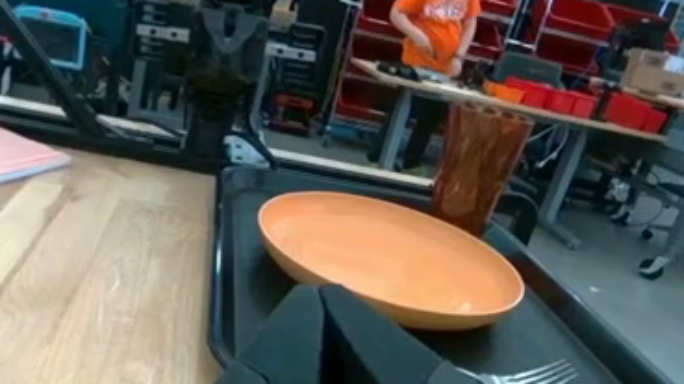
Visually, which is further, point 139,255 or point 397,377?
point 139,255

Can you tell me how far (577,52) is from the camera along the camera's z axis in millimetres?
4100

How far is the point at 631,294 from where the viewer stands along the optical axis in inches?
120.02

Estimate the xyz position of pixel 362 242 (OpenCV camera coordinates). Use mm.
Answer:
(18, 50, 609)

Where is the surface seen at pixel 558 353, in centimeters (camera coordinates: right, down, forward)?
(17.4, 13.2, 51.6)

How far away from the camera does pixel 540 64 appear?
12.122 ft

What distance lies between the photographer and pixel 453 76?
3.425 meters

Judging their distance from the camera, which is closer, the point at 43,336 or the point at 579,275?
the point at 43,336

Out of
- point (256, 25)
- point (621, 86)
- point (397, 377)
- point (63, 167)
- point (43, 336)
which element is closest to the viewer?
point (397, 377)

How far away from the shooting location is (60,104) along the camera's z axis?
67.8 cm

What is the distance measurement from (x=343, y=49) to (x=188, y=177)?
132.69 inches

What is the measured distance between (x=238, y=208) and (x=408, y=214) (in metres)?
0.181

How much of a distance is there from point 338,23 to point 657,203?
2361 millimetres

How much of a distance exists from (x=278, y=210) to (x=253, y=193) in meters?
0.113

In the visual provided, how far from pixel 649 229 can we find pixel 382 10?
2146mm

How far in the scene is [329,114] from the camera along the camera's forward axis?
13.018 feet

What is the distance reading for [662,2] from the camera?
446.2 cm

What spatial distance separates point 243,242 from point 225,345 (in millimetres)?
193

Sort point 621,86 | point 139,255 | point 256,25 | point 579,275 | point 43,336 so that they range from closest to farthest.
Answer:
1. point 43,336
2. point 139,255
3. point 256,25
4. point 579,275
5. point 621,86

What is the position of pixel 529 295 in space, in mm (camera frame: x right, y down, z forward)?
(178, 101, 612)

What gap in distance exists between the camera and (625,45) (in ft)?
12.591

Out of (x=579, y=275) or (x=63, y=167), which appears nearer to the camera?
(x=63, y=167)

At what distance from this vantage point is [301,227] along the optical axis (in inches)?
23.14
